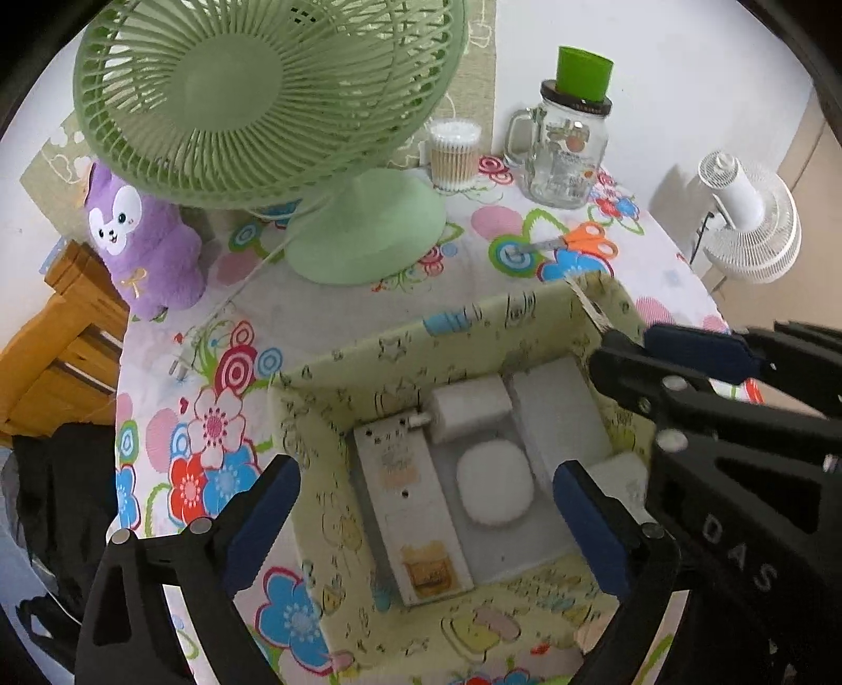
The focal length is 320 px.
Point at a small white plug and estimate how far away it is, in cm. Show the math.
Position in the image: (470, 406)
Endpoints: (460, 382), (474, 430)
Size in pixels = sqrt((474 - 460)**2 + (430 - 382)**2) = 50 px
Physical size ~ 3.0 cm
Depth = focal length * physical size / size in pixels = 320 * 3.0 / 50 = 19.2 cm
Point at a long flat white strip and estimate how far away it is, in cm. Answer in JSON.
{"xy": [406, 506], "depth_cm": 18.5}
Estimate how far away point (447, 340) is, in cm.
15.8
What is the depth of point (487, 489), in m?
0.189
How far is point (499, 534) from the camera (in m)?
0.192
